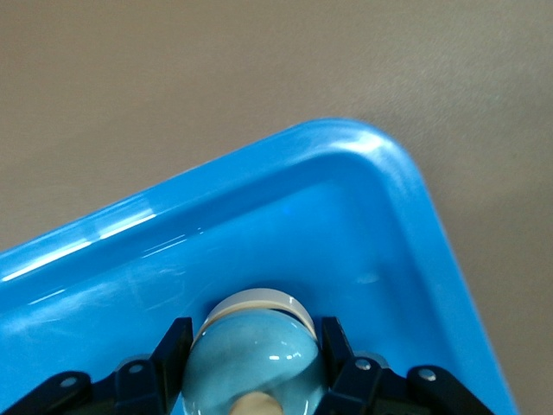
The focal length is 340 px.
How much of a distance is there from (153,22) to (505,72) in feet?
0.554

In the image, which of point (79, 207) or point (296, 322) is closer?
point (296, 322)

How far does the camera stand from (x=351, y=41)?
0.157 metres

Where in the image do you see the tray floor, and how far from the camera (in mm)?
[346, 216], 156 mm

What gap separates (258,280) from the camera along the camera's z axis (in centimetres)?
16.0

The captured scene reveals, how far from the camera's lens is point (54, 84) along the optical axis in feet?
0.547

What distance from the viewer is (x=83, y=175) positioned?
0.167 m

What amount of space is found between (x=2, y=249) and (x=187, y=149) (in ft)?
0.358

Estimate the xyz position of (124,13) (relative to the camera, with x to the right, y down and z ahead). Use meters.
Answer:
(-0.076, -0.097, 0.164)

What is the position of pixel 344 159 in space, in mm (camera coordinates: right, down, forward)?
(25, -19, 128)

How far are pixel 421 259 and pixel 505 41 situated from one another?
113 mm

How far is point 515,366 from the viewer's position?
0.511ft

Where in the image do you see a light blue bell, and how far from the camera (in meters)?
[256,354], 0.118 meters

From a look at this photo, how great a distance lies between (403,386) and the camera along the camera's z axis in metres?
0.106

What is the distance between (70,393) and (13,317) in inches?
3.94

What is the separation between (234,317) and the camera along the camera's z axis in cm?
12.8

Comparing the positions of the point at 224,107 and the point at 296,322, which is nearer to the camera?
the point at 296,322

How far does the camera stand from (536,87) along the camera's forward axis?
152 millimetres

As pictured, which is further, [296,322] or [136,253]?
[136,253]
